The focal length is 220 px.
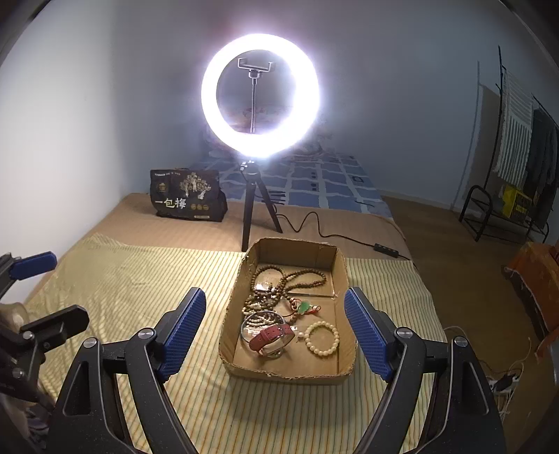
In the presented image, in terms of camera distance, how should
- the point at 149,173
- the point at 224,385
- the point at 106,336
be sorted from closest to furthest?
1. the point at 224,385
2. the point at 106,336
3. the point at 149,173

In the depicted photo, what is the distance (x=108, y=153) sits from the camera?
548 mm

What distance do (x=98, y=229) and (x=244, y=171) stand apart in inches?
20.53

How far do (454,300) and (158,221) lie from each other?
4.252 ft

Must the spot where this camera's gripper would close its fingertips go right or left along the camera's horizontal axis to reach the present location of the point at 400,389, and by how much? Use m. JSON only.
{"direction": "right", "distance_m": 0.039}

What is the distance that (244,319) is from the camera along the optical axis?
0.330 metres

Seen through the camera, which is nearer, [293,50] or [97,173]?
[293,50]

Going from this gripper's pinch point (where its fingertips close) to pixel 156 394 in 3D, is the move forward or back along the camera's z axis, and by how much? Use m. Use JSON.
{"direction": "back", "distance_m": 0.086}

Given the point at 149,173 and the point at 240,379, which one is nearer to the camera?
the point at 240,379

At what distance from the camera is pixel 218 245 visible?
0.505 meters

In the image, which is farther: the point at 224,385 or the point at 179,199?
the point at 179,199

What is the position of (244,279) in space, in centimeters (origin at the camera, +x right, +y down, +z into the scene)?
(-5.2, 8.0, 35.7)

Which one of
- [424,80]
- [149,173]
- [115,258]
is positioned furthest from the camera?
[424,80]

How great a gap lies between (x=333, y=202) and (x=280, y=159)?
564 mm

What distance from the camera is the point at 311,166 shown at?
1.140 metres

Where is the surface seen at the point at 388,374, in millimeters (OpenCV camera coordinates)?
(43, 54, 60)

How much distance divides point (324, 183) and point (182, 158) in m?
0.749

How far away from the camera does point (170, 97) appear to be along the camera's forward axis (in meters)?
0.793

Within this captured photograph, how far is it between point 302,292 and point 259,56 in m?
0.451

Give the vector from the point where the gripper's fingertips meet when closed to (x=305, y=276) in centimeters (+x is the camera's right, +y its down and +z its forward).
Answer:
(5.9, 5.1, 28.5)

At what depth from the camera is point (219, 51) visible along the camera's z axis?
1.014 ft

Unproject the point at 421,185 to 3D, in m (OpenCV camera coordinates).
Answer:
(1.299, -0.410, 1.553)

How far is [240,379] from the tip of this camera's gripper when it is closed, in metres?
0.210

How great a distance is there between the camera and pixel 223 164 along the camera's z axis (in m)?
1.105

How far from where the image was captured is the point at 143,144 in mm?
721

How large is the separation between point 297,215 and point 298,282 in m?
0.281

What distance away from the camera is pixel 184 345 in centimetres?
8.0
